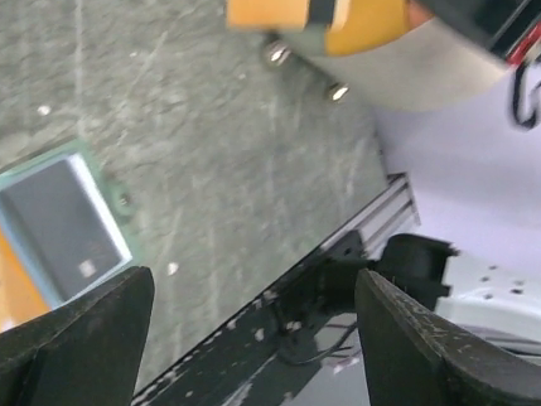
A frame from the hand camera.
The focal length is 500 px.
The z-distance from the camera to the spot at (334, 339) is 59.0 cm.
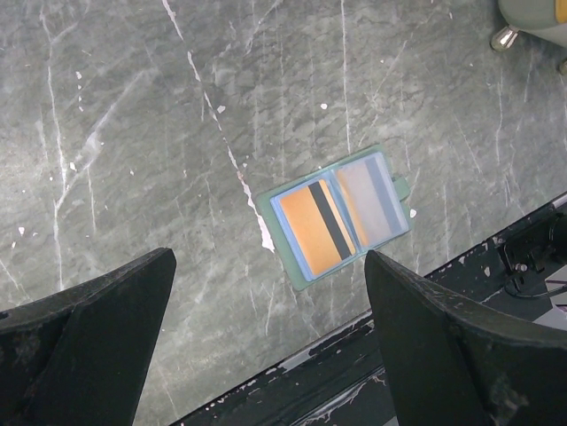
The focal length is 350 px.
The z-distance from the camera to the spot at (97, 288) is 9.6 cm.
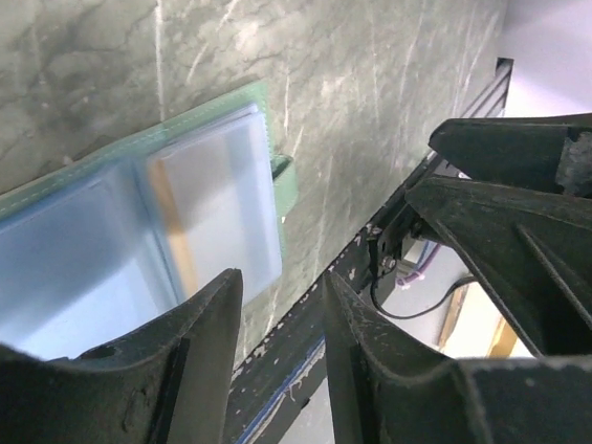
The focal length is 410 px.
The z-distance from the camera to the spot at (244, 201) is 18.9 cm.
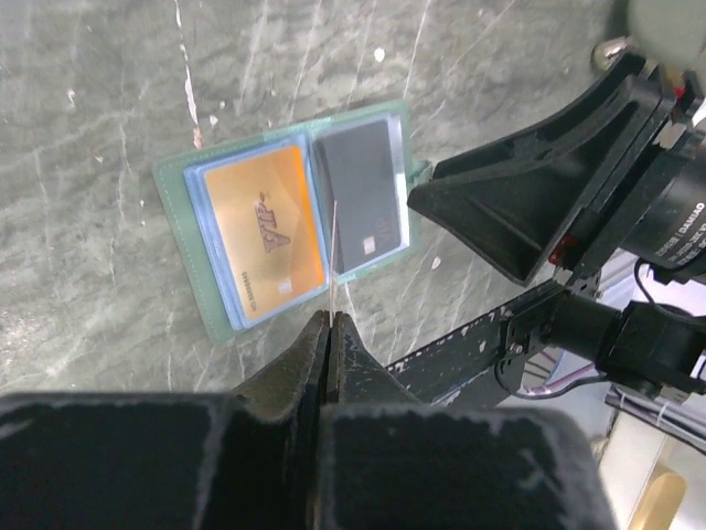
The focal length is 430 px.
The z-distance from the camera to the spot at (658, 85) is 16.0 cm.
